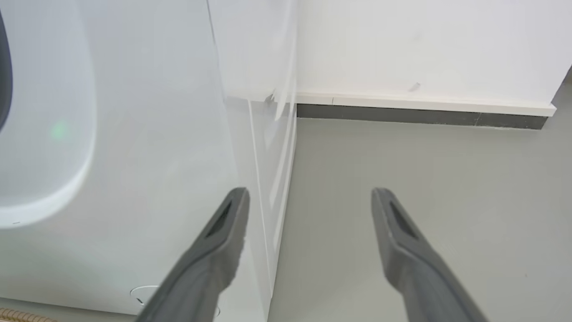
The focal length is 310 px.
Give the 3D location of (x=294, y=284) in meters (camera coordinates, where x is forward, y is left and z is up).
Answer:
(0.508, -0.014, -0.209)

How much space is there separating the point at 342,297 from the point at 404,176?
33.7cm

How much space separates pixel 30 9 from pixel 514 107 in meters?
0.94

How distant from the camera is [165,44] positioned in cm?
16.9

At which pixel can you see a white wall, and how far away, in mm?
(456, 20), 676 mm

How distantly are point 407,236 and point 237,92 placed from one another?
6.40 inches

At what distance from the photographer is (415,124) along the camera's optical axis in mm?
851

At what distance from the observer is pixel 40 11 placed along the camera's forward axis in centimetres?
18.6

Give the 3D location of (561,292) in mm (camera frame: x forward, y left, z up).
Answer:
(467, -467, -222)

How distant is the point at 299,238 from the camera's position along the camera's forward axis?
581 millimetres

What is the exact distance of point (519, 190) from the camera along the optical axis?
645mm

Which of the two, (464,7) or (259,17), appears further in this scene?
(464,7)

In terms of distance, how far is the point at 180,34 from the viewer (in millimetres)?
165

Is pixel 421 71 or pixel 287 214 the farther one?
pixel 421 71

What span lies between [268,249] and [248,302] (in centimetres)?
6.9

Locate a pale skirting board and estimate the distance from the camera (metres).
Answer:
[419, 103], 0.794 metres

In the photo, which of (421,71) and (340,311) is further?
(421,71)

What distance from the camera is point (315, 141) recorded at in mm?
812

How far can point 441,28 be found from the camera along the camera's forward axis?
69.0cm
